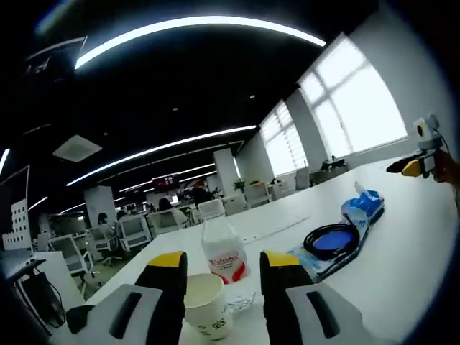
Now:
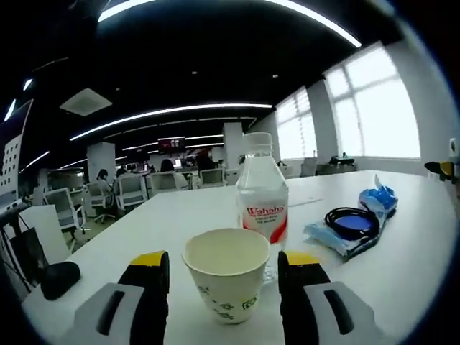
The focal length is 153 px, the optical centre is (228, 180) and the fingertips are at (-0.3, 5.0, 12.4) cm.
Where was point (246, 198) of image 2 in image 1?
[207, 252]
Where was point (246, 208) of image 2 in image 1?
[209, 260]
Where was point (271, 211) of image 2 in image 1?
[226, 260]
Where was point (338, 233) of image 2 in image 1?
[315, 255]
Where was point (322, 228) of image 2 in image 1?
[299, 253]
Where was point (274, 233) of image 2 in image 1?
[234, 274]
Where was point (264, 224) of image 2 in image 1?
[224, 270]
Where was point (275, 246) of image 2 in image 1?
[238, 282]
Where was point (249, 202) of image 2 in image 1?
[209, 255]
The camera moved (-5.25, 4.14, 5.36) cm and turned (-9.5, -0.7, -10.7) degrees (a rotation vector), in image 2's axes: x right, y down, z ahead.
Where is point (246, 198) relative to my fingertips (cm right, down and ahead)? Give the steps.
Same point in image 1: (207, 252)
Lens distortion: too large to triangulate
Depth ~ 15.2 cm
Right of the camera = (x - centre x) * depth / focal length = (246 - 228) * 15.2 / 153 = 1.8 cm
Down from the camera = (y - centre y) * depth / focal length = (198 - 180) * 15.2 / 153 = 1.8 cm
From the fingertips = (right, down, depth) - fingertips = (1.8, 1.8, 15.2) - (-0.3, 5.0, 12.4) = (2.1, -3.2, 2.8) cm
Would closing now pinch that exact spot? no
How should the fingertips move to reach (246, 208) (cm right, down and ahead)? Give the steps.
Same point in image 1: (209, 260)
Lens distortion: too large to triangulate
Depth ~ 15.2 cm
Right of the camera = (x - centre x) * depth / focal length = (246 - 228) * 15.2 / 153 = 1.8 cm
Down from the camera = (y - centre y) * depth / focal length = (208 - 180) * 15.2 / 153 = 2.8 cm
From the fingertips = (right, down, depth) - fingertips = (1.8, 2.8, 15.2) - (-0.3, 5.0, 12.4) = (2.1, -2.2, 2.8) cm
Would closing now pinch that exact spot? no
